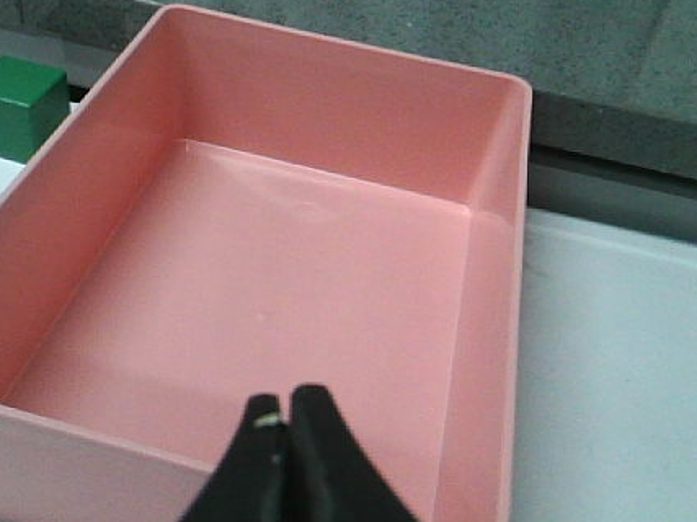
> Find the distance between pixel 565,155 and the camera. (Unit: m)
0.557 m.
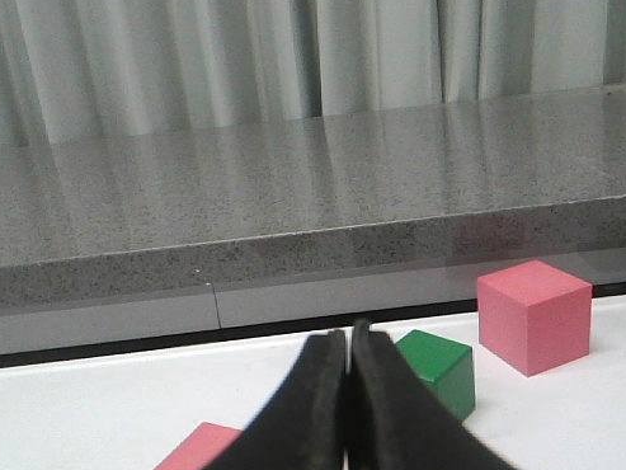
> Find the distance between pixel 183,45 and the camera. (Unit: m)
1.122 m.
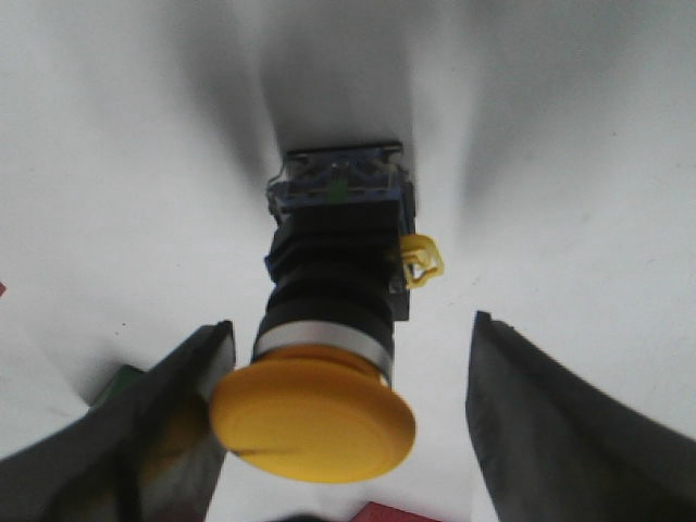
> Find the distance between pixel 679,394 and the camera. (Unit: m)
0.193 m.
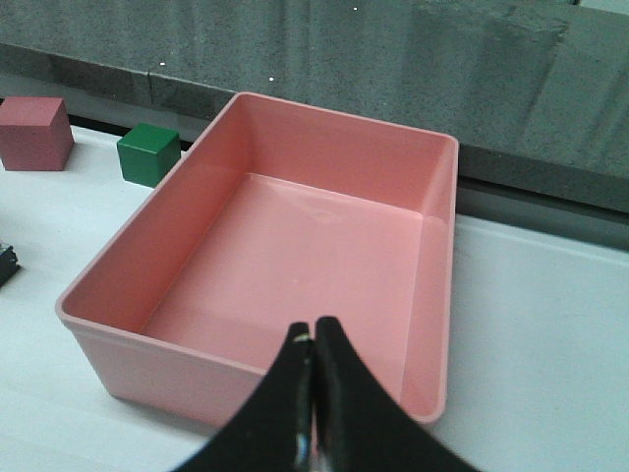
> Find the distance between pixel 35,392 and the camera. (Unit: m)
0.360 m.
